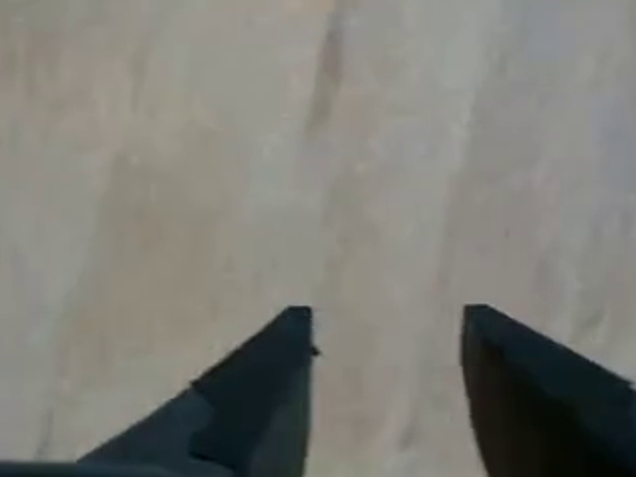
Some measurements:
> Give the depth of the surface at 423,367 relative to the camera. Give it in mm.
187 mm.
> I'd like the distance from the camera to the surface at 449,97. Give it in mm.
187 mm.
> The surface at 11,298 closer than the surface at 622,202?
Yes.
